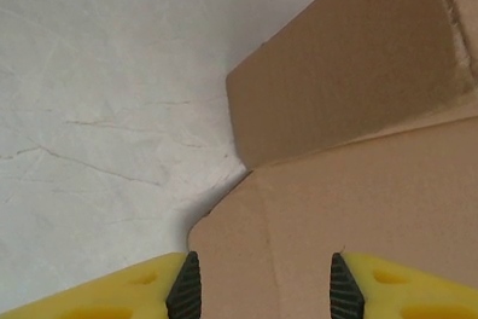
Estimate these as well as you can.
How far to the side of the end effector does the cardboard at (452, 18) lie? Use cm. No need to be exact. 5 centimeters right
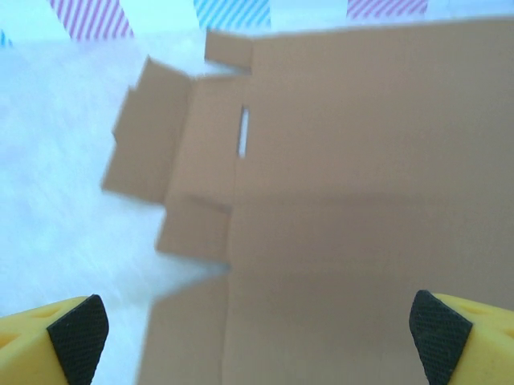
How far to the side of the end effector does the cardboard at (366, 196) lie? Use cm. No need to be exact. 8 centimeters right
